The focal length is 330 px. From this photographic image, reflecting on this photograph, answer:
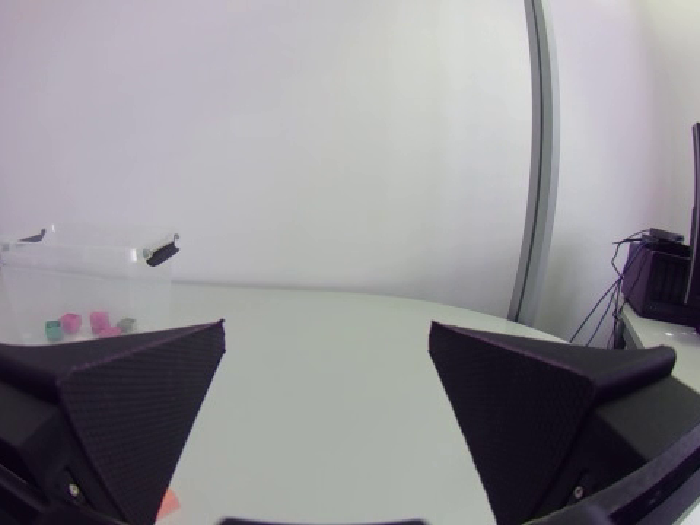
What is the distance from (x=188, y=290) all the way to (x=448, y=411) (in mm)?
592

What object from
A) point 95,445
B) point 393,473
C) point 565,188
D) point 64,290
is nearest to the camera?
point 95,445

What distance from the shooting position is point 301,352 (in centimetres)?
49.6

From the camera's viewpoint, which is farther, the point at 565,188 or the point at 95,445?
the point at 565,188

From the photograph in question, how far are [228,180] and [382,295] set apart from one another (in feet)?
1.59

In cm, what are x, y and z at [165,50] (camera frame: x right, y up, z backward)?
(-45.6, 52.8, -60.8)

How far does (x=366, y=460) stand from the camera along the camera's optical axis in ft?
0.94

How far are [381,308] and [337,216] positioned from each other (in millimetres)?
246

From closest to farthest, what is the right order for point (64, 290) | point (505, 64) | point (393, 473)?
point (393, 473) < point (64, 290) < point (505, 64)

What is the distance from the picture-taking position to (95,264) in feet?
0.96

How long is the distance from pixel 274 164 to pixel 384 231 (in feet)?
1.03

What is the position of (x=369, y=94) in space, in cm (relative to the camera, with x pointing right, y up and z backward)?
(5.2, 41.0, -73.7)

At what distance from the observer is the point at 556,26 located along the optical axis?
769mm

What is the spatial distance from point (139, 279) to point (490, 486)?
15.47 inches

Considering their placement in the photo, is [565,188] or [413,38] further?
[565,188]

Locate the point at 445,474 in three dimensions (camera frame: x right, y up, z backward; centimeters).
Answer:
(9.5, -20.7, -26.6)

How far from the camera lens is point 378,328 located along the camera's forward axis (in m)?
0.61

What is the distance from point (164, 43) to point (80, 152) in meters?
0.36

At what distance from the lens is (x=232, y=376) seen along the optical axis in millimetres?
404

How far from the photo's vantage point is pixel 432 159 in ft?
2.64

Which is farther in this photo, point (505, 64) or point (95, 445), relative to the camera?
point (505, 64)

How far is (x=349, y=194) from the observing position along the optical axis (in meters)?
0.79

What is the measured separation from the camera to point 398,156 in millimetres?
788
